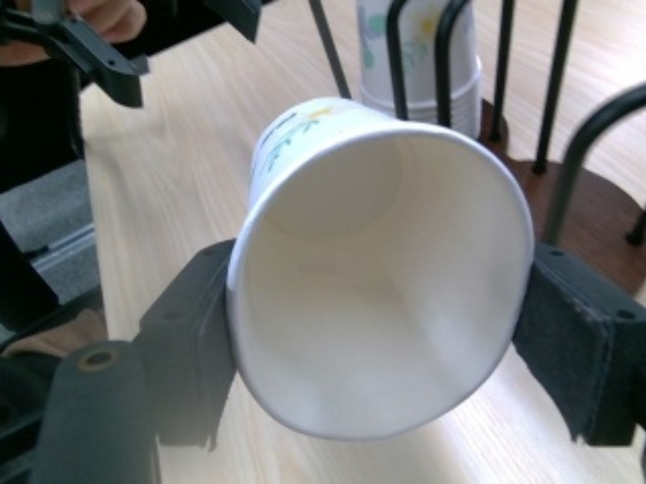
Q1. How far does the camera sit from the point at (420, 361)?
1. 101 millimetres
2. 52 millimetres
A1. 1. 101 millimetres

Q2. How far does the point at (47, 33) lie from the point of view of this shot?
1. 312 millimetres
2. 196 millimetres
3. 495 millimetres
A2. 2. 196 millimetres

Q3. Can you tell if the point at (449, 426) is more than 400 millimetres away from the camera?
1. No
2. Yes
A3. 1. No

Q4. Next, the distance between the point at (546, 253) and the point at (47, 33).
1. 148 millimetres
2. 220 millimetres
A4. 2. 220 millimetres

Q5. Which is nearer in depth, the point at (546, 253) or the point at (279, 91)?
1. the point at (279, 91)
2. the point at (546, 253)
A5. 2. the point at (546, 253)

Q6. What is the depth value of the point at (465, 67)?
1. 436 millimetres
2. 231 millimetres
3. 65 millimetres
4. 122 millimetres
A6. 2. 231 millimetres

